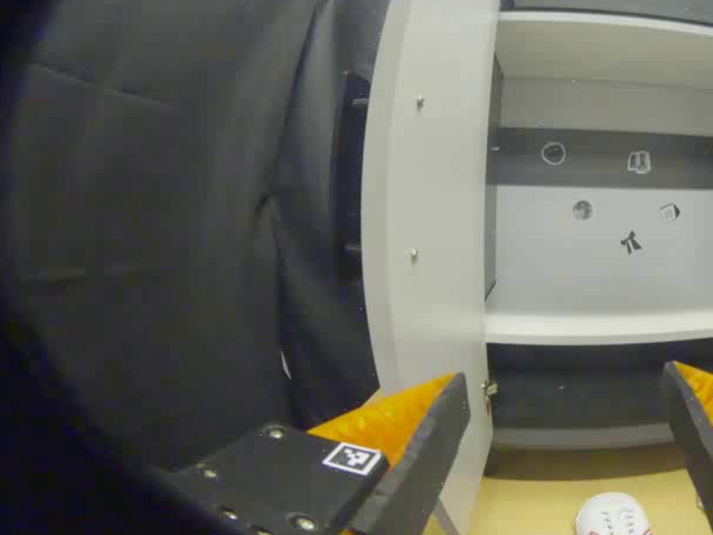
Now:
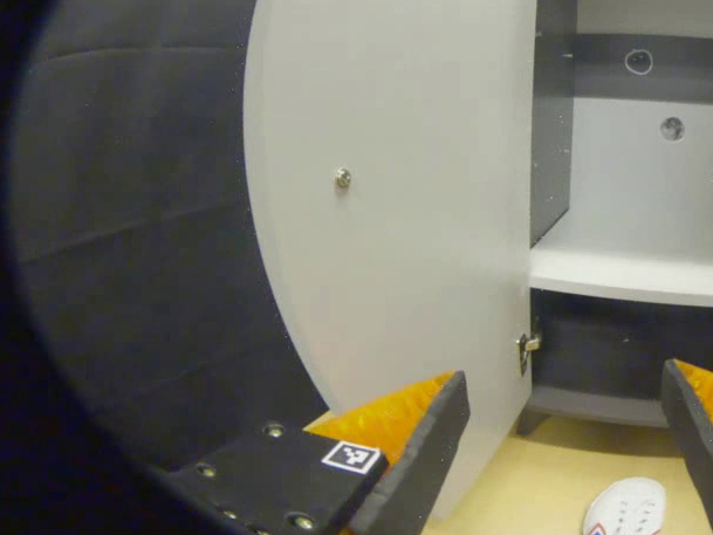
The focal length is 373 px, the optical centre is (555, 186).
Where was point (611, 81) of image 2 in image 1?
[530, 171]
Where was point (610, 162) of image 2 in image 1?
[531, 238]
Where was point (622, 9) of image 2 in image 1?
[540, 107]
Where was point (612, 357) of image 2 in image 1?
[554, 403]
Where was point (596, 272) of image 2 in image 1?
[540, 326]
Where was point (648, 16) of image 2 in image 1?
[561, 113]
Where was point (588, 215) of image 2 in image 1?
[516, 287]
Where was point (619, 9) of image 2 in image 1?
[538, 107]
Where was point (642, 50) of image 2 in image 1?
[556, 143]
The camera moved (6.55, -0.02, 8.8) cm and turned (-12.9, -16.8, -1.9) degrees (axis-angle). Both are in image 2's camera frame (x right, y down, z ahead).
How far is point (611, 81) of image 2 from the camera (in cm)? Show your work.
Same point in image 1: (530, 171)
Lens distortion: too large to triangulate
Depth ≈ 52.6 cm
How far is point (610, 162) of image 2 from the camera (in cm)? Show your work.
Same point in image 1: (531, 238)
Lens distortion: too large to triangulate
Depth ≈ 54.8 cm
